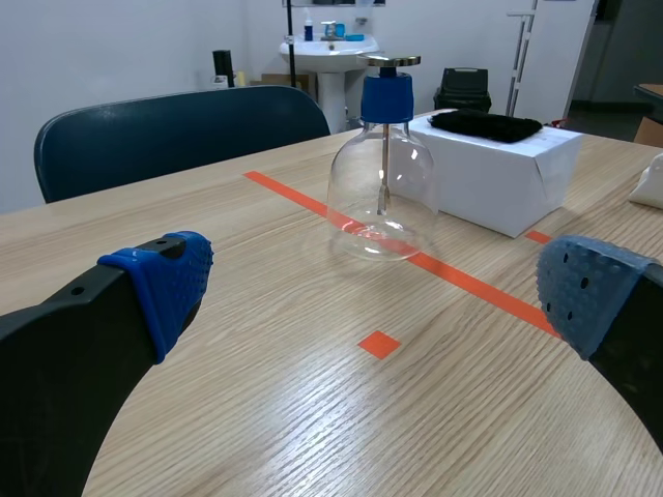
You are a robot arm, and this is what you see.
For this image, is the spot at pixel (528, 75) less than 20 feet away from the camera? yes
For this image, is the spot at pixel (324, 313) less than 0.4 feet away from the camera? no
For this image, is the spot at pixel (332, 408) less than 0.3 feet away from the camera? no
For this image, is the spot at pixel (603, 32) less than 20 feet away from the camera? yes
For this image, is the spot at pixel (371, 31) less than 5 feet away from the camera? no
